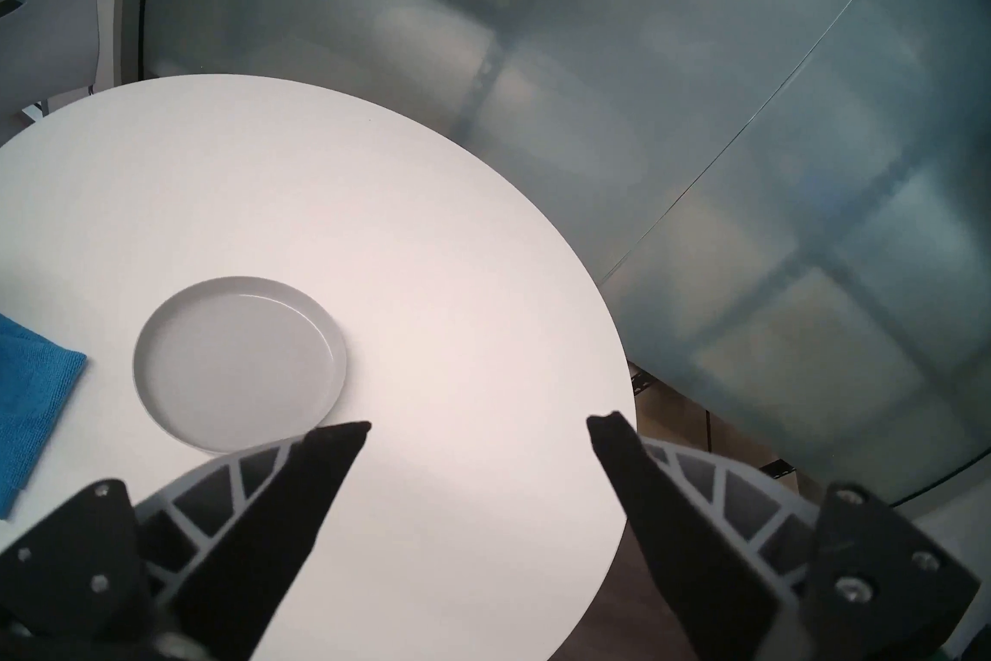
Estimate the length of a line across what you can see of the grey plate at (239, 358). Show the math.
True size: about 18.8 cm
Edge pixels: (135, 386), (341, 335)
Apparent size = sqrt((341 - 135)^2 + (386 - 335)^2) = 212 px
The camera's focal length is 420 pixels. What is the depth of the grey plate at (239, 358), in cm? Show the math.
Depth = focal length * true size / apparent size = 420 * 18.8 / 212 = 37.2 cm
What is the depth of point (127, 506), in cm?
6.1
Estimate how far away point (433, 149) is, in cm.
74.6
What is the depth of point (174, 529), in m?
0.063
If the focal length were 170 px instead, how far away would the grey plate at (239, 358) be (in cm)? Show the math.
Depth = focal length * true size / apparent size = 170 * 18.8 / 212 = 15.1 cm
